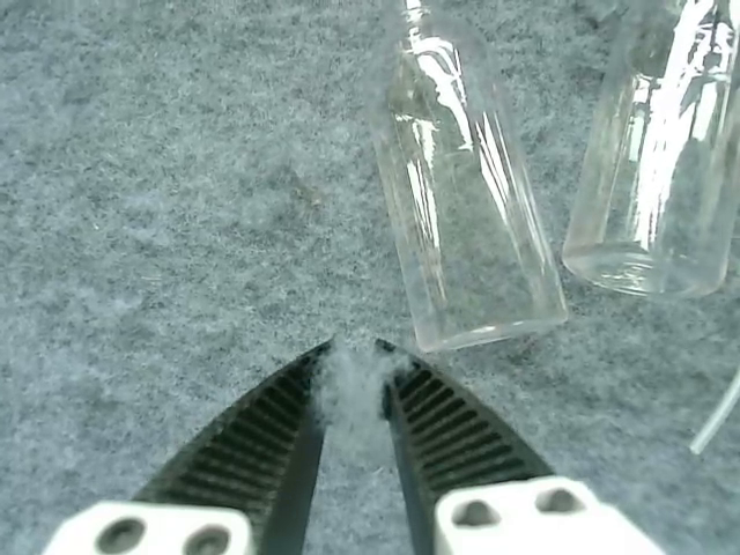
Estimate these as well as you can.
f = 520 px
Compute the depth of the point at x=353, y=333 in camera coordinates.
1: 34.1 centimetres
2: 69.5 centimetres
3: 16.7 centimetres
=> 3
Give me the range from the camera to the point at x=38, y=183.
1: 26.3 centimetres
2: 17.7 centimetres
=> 2
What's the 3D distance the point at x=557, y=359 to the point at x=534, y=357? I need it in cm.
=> 0.7 centimetres
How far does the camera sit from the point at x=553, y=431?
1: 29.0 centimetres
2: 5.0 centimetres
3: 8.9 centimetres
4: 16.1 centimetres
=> 4
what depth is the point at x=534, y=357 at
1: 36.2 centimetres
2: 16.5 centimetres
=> 2
